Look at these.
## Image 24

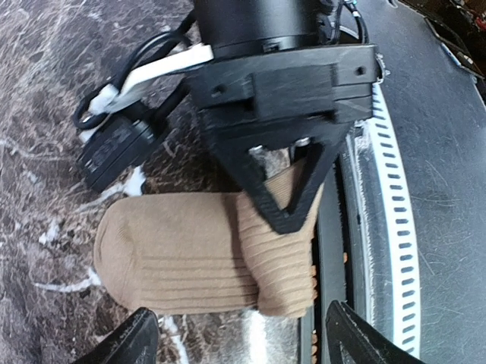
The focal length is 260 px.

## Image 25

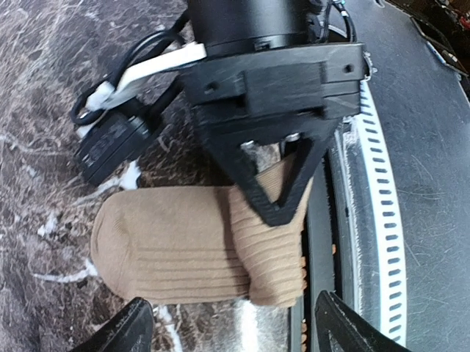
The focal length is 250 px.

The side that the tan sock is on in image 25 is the left.
